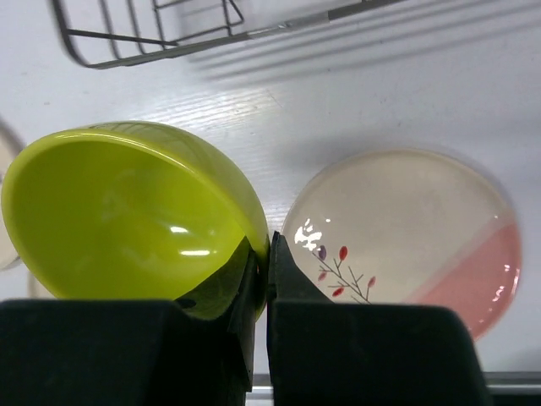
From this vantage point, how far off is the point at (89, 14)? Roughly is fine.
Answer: approx. 0.32 m
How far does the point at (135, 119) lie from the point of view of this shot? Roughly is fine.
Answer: approx. 0.34 m
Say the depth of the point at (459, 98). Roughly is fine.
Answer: approx. 0.27 m
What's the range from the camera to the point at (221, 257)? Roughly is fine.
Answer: approx. 0.18 m
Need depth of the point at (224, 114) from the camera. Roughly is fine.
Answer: approx. 0.32 m
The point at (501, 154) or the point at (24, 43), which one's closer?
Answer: the point at (501, 154)
